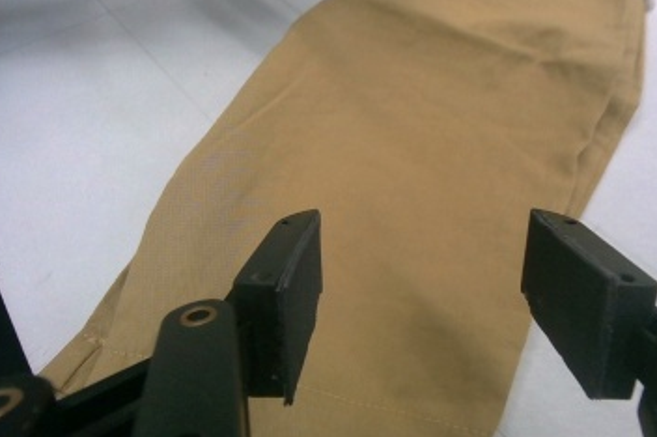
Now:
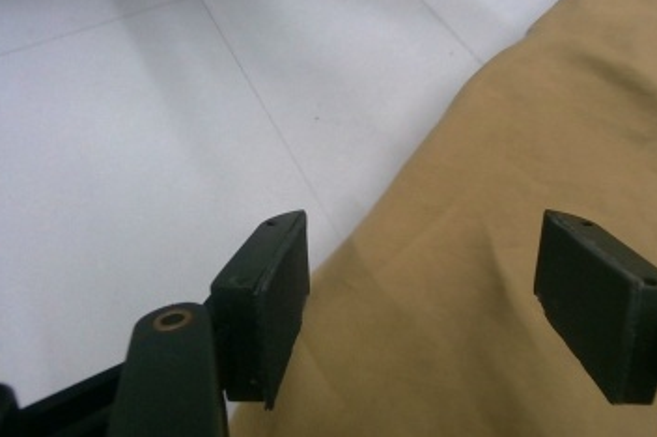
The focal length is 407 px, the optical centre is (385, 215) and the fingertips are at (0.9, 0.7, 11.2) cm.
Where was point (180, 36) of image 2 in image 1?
[96, 36]
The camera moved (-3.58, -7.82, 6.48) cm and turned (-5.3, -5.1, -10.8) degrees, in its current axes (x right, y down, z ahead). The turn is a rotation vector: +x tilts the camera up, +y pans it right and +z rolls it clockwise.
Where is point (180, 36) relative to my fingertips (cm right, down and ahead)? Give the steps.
Same point in image 1: (96, 36)
Lens distortion: small
Corrected for the turn = (96, 36) rotated by (5.3, 5.1, 10.8) degrees = (175, -48)
Disparity in y = -48 − 36 = -84 px
Pixels from centre = -48 − 215 = -263 px
Depth = (focal length × move down − pixels from centre × move ahead) ÷ disparity = (407 × (-7.82) − (-263) × 6.48) ÷ (-84) = (-3182.74 − (-1704.24)) ÷ (-84) = -1478.5 ÷ (-84) = 17.6 cm
Right of the camera = (x − centre x) × depth ÷ focal length = (180 − 385) × 17.6 ÷ 407 = -8.9 cm
Down from the camera = (y − centre y) × depth ÷ focal length = (36 − 215) × 17.6 ÷ 407 = -7.7 cm
Offset = (right, down, depth) − fingertips = (-8.9, -7.7, 17.6) − (0.9, 0.7, 11.2) = (-9.8, -8.4, 6.4) cm
Between the fingers? no
